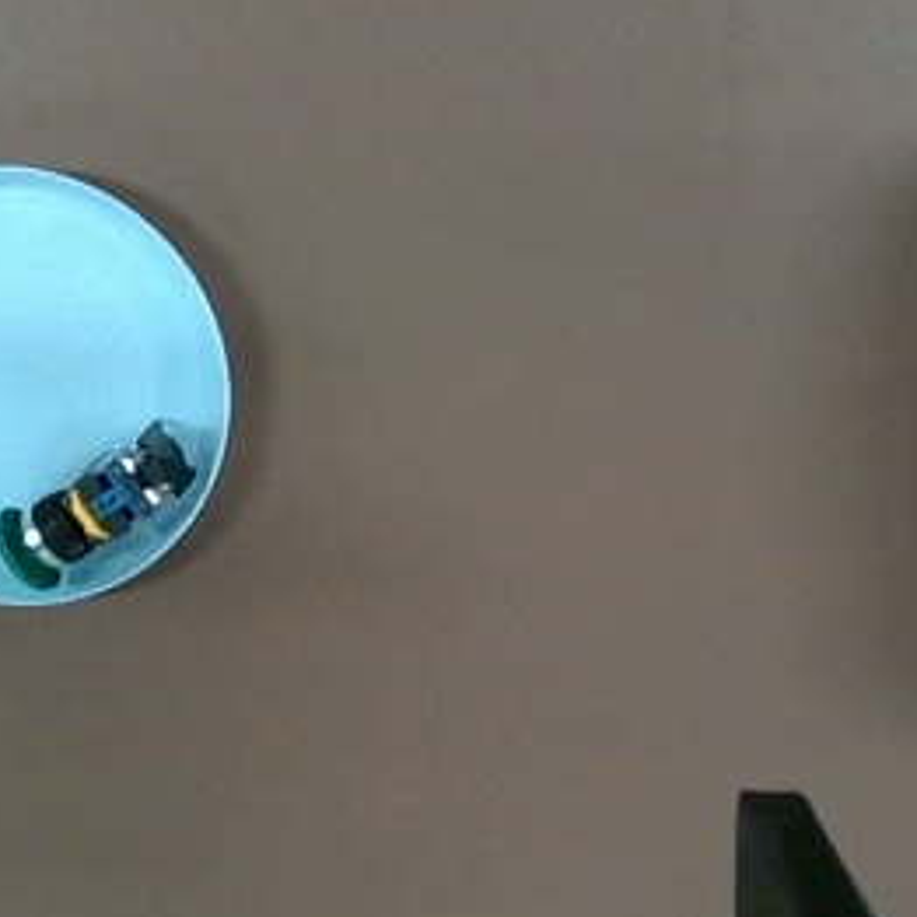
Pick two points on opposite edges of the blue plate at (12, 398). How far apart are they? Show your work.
True size ~ 18.1 cm
Endpoints: (12, 169), (12, 603)
Apparent size = 603 - 169 = 434 px
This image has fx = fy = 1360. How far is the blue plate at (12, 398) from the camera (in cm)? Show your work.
Distance from the camera = focal length * true size / apparent size = 1360 * 18.1 / 434 = 56.7 cm
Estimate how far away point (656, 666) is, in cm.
57.0
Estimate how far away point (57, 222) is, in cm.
55.9
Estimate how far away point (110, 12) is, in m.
0.548
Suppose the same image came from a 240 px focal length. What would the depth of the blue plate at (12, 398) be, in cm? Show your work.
Distance from the camera = focal length * true size / apparent size = 240 * 18.1 / 434 = 10.0 cm
